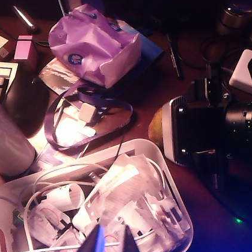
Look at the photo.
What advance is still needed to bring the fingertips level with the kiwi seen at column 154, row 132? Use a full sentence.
The gripper's remaining advance to be level with the kiwi seen at column 154, row 132 is 28.8 centimetres.
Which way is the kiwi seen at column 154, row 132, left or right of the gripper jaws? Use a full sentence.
With the gripper as reference, the kiwi seen at column 154, row 132 sits to the right.
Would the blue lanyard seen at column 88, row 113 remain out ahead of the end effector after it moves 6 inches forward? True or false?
true
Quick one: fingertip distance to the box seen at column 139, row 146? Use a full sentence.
The Euclidean distance from the gripper fingertips to the box seen at column 139, row 146 is 28.2 centimetres.
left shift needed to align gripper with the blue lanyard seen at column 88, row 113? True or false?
true
